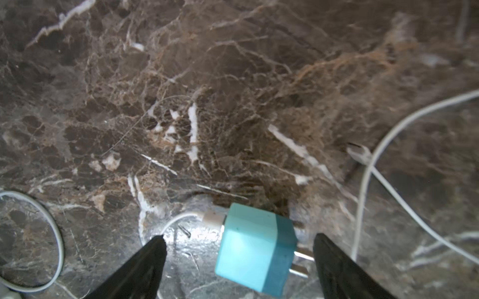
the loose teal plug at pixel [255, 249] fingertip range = 0.6 in
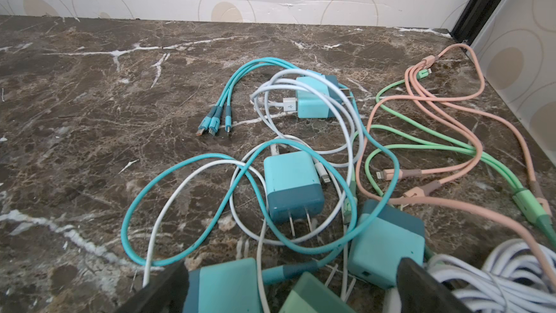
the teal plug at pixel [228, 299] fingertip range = 2.0 in
